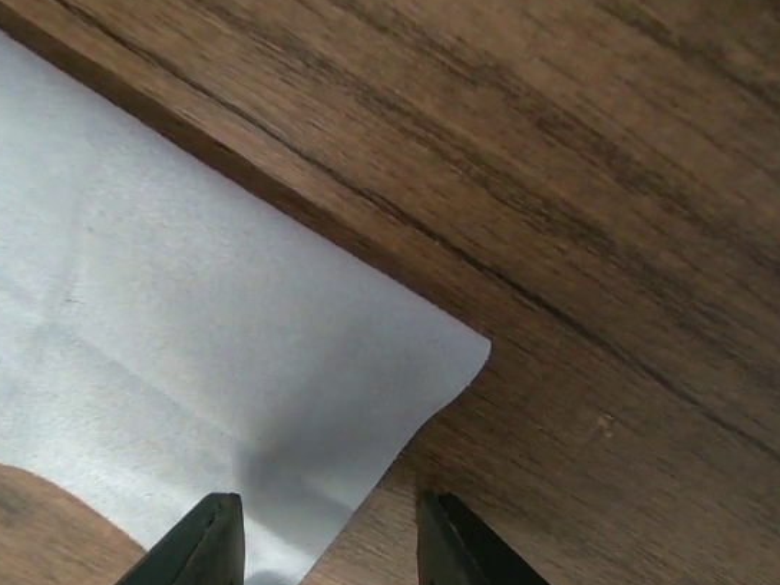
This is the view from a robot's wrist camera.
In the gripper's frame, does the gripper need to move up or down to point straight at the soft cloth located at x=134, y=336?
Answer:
Up.
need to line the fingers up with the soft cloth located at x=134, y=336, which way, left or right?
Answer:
left
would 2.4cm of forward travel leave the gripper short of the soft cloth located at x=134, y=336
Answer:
Nope.
